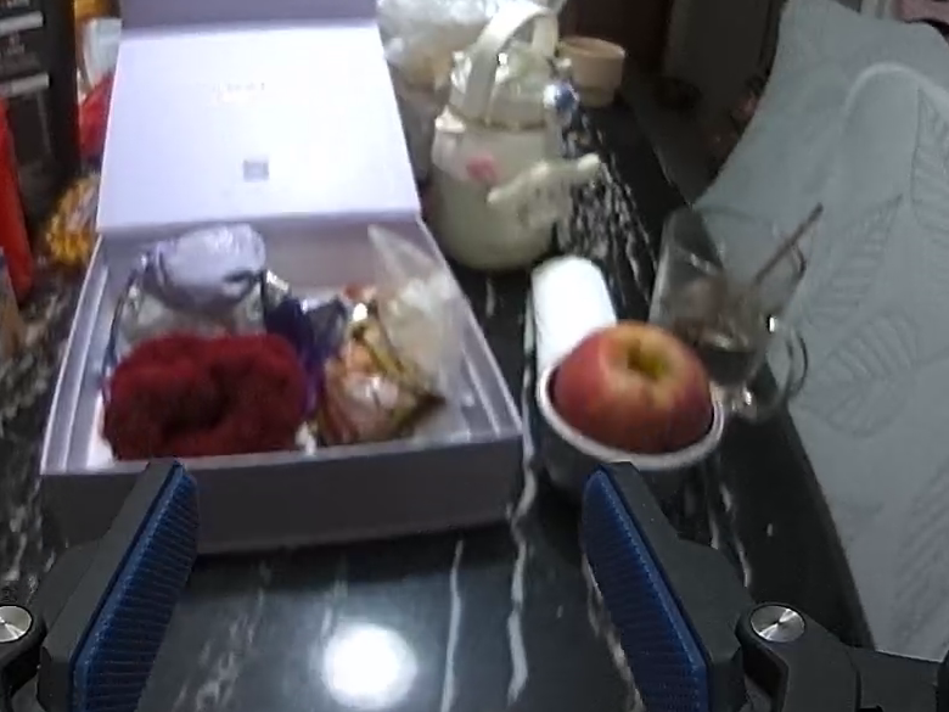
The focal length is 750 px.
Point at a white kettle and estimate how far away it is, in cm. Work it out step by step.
Pixel: (504, 171)
Opposite edges: (508, 269), (526, 2)
Span in the image = sqrt((526 - 508)^2 + (269 - 2)^2) = 268 px
Real span: about 19.4 cm
Depth = focal length * real span / span in the image = 750 * 19.4 / 268 = 54.3 cm
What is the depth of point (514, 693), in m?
0.276
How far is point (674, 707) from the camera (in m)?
0.076
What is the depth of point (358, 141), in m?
0.545
